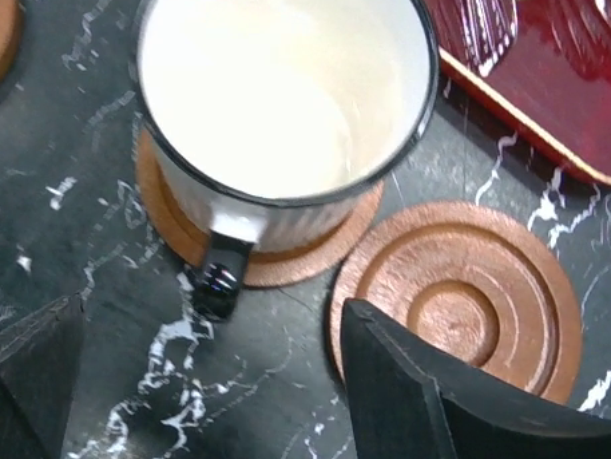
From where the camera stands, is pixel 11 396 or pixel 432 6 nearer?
pixel 11 396

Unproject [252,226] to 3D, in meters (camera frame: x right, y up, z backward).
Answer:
(-0.016, 0.001, -0.165)

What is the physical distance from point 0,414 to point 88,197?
173mm

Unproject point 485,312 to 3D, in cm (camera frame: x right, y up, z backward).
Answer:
(7.8, -3.7, -26.4)

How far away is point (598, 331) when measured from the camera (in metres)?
0.276

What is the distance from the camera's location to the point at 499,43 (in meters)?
0.291

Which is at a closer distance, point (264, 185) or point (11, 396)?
point (11, 396)

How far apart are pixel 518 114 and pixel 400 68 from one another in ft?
0.385

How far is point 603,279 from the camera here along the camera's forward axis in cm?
28.1

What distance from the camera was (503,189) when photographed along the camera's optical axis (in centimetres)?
28.3

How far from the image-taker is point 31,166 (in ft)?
0.819

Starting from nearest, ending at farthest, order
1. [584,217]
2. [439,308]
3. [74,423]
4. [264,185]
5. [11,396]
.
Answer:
1. [11,396]
2. [264,185]
3. [74,423]
4. [439,308]
5. [584,217]

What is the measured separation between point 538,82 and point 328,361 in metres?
0.168

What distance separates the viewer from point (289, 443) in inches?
9.61

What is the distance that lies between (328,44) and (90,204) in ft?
0.436

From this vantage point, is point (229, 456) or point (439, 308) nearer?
point (229, 456)

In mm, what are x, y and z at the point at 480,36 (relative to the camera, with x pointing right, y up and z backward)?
(83, 92, -290)

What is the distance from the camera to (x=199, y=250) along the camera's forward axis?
0.245m

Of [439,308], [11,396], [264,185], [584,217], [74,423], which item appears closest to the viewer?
[11,396]

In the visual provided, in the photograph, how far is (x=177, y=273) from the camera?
0.251 metres

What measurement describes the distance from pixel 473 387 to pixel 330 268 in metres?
0.173

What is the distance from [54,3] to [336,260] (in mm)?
180

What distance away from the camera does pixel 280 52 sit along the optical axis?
17.9 cm
